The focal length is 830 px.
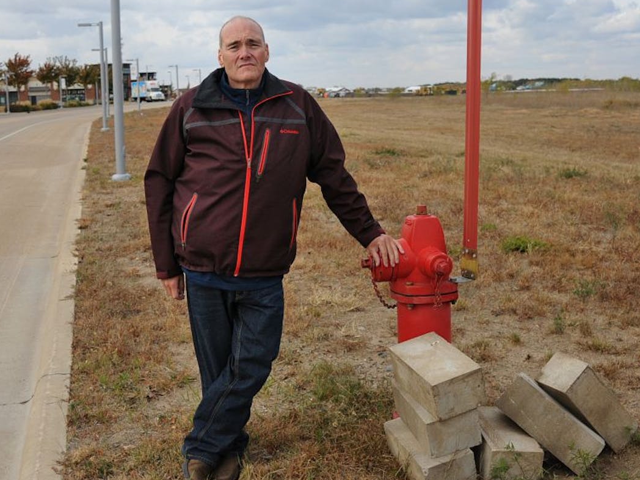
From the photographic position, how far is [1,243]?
9.57m

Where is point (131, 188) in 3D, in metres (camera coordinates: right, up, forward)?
(-3.23, 0.88, 14.09)

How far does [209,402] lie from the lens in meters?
3.59

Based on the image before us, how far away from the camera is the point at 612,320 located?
6.00 meters

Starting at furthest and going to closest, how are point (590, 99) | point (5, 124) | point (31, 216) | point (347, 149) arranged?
1. point (590, 99)
2. point (5, 124)
3. point (347, 149)
4. point (31, 216)

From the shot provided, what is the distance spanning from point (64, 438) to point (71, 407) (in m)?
0.32

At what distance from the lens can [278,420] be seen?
14.0 ft

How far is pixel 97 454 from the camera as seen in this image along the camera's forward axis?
398 cm

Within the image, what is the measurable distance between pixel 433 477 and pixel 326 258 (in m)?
4.92

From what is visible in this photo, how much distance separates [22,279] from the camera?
7882 millimetres

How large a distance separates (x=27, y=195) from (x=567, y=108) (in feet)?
160

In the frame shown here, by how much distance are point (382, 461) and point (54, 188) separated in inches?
481

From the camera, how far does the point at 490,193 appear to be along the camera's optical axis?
1221 cm

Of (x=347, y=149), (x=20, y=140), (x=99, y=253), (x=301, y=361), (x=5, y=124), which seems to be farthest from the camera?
(x=5, y=124)

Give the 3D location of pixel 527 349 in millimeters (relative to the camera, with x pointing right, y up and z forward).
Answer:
(1355, -712, 5481)

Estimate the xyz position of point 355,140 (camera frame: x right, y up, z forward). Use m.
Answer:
(1.06, 3.01, 25.17)

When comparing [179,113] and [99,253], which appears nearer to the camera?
[179,113]

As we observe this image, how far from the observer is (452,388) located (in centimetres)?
330

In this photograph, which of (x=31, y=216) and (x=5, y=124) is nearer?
(x=31, y=216)

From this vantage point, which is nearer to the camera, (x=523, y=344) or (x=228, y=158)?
(x=228, y=158)

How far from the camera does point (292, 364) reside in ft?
17.0

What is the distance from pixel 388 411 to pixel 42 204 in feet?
31.9

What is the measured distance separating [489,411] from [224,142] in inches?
68.9
